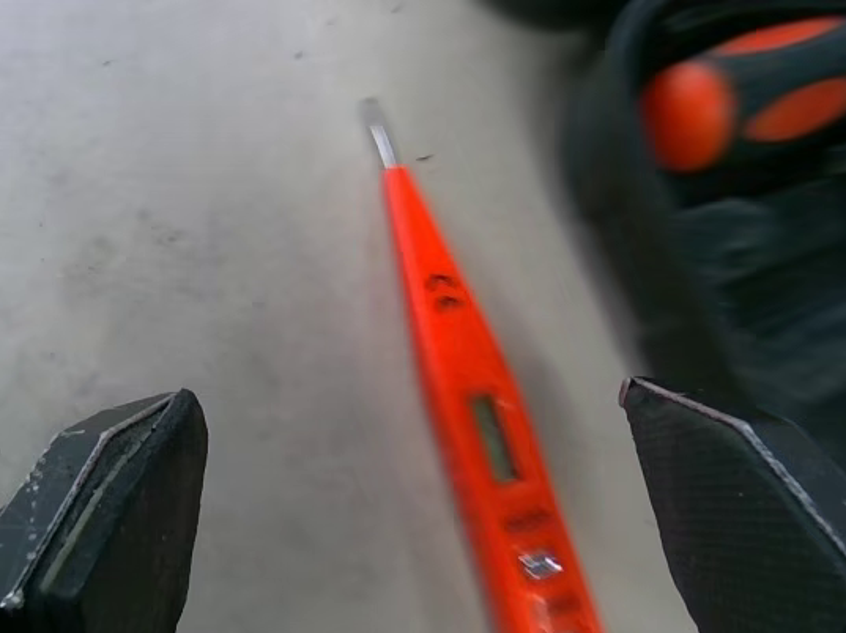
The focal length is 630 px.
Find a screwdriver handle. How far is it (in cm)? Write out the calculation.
Position in the image: (739, 103)
Opposite edges: (741, 36), (771, 156)
Span in the image = √((771 - 741)² + (156 - 36)²) = 124 px
True span ≈ 2.7 cm
Distance from the camera = focal length · true span / span in the image = 630 · 2.7 / 124 = 13.7 cm
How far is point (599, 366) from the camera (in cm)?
13.2
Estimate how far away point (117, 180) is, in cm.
12.4
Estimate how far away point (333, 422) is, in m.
0.121
